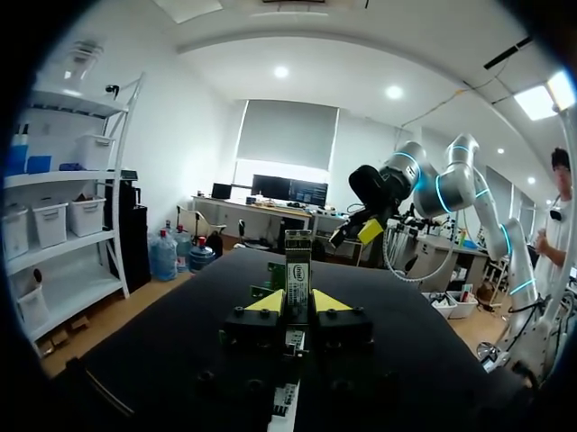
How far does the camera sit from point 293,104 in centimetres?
286.1

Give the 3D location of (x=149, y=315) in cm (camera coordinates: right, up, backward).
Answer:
(-27.5, -17.7, -23.7)

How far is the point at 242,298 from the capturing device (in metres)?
0.396

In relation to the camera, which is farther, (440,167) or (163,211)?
(440,167)

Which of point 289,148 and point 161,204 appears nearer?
point 161,204

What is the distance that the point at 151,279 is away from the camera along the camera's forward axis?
1362mm

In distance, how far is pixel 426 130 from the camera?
8.062ft

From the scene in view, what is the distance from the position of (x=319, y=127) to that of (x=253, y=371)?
326.2 cm

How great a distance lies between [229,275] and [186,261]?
158.0 cm

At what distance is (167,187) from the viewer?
1.938 metres

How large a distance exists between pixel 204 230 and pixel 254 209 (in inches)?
29.07

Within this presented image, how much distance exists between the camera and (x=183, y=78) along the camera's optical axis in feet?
5.119

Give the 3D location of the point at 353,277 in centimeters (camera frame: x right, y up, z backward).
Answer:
(19.1, -19.5, -60.1)

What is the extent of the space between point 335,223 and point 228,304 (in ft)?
8.735

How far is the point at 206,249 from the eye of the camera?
60.17 inches

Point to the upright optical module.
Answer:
(297, 268)

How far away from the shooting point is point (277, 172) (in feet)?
10.061

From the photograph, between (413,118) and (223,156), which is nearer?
(413,118)
